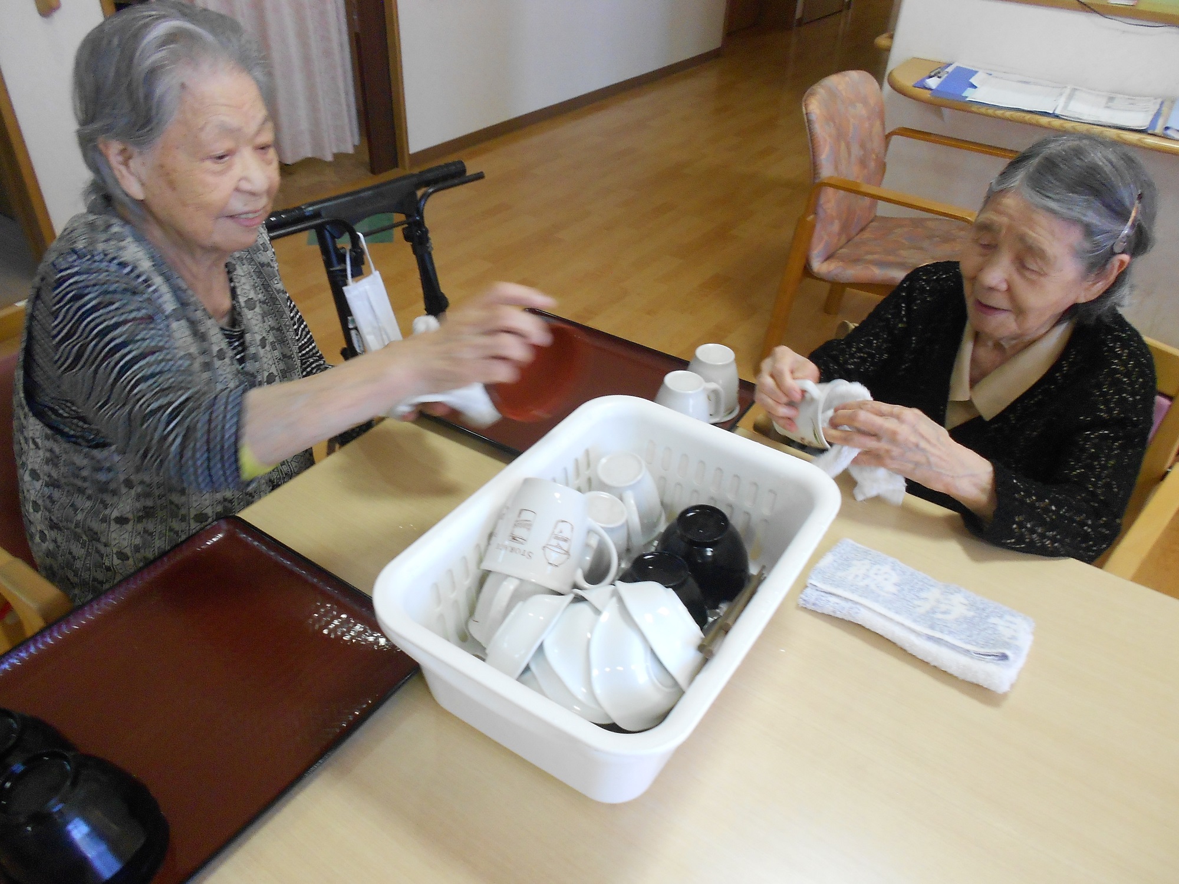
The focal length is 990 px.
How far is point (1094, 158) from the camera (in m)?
0.955
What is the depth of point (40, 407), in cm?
92.4
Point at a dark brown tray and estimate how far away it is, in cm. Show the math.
Location: (599, 381)
Edges: (431, 418), (747, 381)
Size in the image = √((747 - 431)² + (418 - 381)²) = 318 px
Physical size ≈ 34.8 cm
Distance = focal length · physical size / size in the image = 990 · 34.8 / 318 = 108.3 cm
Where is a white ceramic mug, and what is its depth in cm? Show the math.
Location: (546, 537)
Edges: (500, 518), (616, 567)
Size in the image = √((616 - 500)² + (567 - 518)²) = 126 px
Physical size ≈ 9.2 cm
Distance = focal length · physical size / size in the image = 990 · 9.2 / 126 = 72.3 cm
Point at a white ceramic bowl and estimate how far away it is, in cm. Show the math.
Location: (628, 672)
Edges: (606, 606), (651, 726)
Size in the image = √((651 - 606)² + (726 - 606)²) = 128 px
Physical size ≈ 8.4 cm
Distance = focal length · physical size / size in the image = 990 · 8.4 / 128 = 65.0 cm
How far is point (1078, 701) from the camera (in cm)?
75.3
